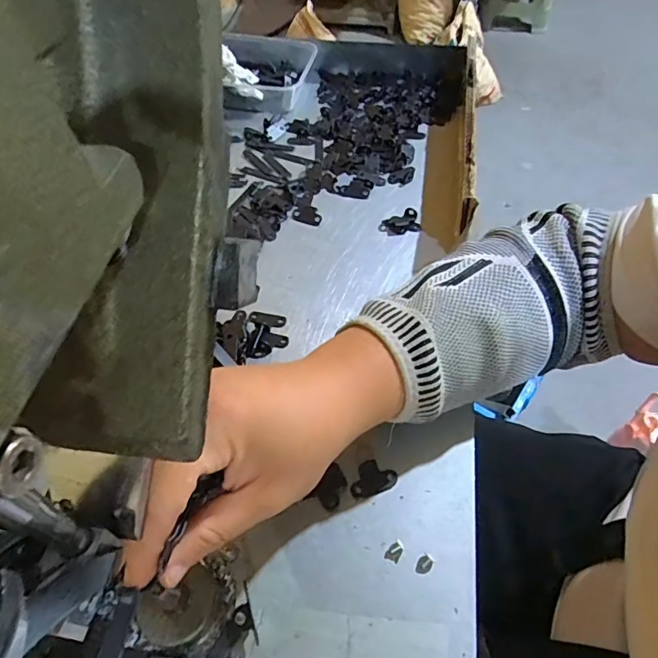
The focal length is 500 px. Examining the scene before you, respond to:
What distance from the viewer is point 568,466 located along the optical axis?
486 millimetres

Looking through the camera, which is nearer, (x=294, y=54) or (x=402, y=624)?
(x=402, y=624)

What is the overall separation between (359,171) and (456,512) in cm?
33.0

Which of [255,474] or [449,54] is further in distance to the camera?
[449,54]

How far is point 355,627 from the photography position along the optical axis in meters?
0.256

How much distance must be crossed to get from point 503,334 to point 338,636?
0.185 meters

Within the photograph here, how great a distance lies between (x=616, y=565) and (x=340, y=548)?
0.768 feet

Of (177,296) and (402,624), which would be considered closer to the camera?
(177,296)

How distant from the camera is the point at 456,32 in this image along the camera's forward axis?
1.961 meters

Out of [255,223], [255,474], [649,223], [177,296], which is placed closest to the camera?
[177,296]

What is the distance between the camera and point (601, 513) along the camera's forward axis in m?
0.429

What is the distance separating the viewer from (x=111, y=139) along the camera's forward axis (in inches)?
5.04

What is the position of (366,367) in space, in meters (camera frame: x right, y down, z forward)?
(0.019, 0.020, 0.257)

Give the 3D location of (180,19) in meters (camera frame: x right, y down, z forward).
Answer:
(-0.035, -0.073, 0.118)

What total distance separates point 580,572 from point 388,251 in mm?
303

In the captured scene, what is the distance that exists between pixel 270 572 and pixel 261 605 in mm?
17

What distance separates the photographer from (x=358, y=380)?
0.253m

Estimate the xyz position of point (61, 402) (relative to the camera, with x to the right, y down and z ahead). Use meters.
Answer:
(-0.081, 0.022, 0.153)

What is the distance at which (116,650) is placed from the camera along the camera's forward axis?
0.824 feet

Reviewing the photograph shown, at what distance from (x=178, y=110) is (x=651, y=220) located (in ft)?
0.909

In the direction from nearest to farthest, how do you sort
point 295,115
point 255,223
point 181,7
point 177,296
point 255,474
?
point 181,7, point 177,296, point 255,474, point 255,223, point 295,115

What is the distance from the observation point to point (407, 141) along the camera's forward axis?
51.9 cm

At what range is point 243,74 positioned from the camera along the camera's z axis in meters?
0.556
